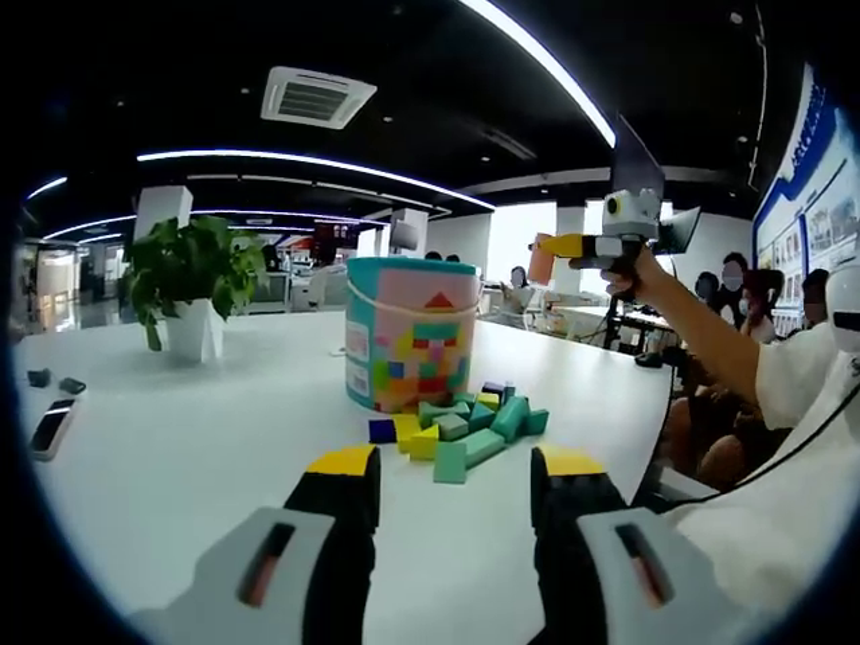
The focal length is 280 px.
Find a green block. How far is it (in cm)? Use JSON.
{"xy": [481, 417], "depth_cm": 31.7}
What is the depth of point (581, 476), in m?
0.081
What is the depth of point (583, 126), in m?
2.495
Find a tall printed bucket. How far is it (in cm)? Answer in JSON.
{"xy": [410, 308], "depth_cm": 33.4}
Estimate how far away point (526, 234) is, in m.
5.351
